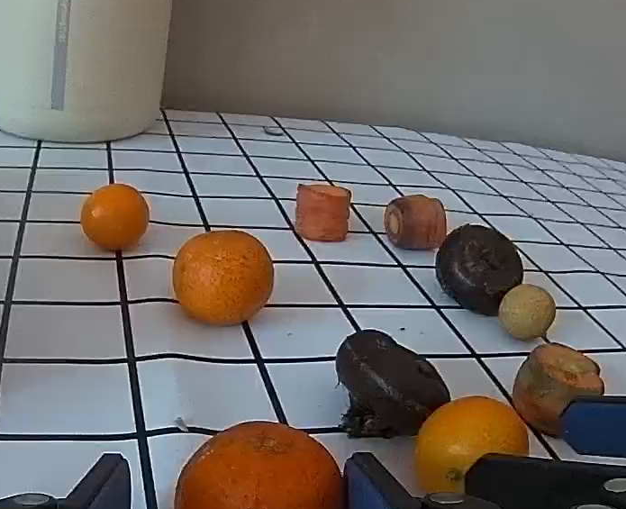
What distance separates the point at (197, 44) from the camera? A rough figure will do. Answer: 0.56 meters or so.
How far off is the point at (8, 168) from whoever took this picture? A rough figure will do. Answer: About 0.38 meters from the camera.
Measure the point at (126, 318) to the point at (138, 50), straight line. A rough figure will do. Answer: Looks like 0.25 meters.
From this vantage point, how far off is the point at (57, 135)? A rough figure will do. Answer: Roughly 0.43 meters.
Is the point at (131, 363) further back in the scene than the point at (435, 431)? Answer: Yes
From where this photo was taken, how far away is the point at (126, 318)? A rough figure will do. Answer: Estimated at 0.26 meters.
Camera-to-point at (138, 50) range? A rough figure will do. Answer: The point at (138, 50) sits about 0.43 meters away.
